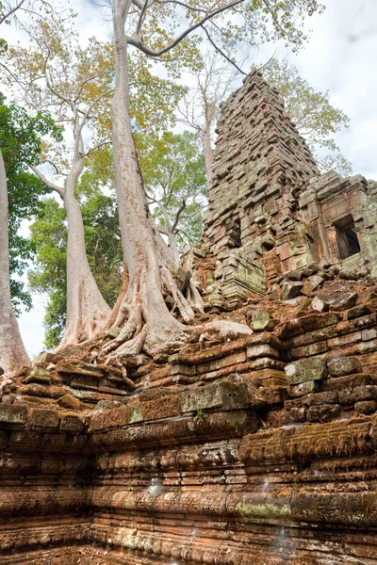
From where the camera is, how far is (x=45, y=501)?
2824 mm

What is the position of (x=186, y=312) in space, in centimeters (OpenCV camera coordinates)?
(-4, 44, 627)

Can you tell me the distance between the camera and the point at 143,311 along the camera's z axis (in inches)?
231

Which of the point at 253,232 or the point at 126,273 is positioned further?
the point at 253,232

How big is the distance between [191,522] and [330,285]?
410cm

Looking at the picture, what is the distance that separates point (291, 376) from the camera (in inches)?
106

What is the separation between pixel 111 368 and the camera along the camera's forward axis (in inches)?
174

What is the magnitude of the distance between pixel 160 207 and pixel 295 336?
1741 centimetres

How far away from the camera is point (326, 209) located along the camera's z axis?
26.9 feet

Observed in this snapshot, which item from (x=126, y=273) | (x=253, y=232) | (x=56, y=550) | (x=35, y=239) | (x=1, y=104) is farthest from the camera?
(x=35, y=239)

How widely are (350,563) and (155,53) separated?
1147 centimetres

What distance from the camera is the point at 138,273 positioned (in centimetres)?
657

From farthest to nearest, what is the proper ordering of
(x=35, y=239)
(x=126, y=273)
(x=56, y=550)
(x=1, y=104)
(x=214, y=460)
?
(x=35, y=239) → (x=1, y=104) → (x=126, y=273) → (x=56, y=550) → (x=214, y=460)

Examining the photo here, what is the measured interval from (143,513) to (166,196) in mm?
19798

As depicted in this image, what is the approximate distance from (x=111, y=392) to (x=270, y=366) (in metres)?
1.96

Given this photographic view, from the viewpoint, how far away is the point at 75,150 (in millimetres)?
12250

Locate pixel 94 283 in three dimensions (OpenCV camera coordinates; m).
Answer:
(-1.85, 0.03, 8.28)

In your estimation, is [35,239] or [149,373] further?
[35,239]

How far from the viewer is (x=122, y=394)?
4395 millimetres

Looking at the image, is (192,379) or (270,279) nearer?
(192,379)

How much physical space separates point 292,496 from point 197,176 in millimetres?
20897

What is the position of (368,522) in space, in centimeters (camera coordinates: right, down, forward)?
(66, 87, 153)

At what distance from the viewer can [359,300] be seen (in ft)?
11.1
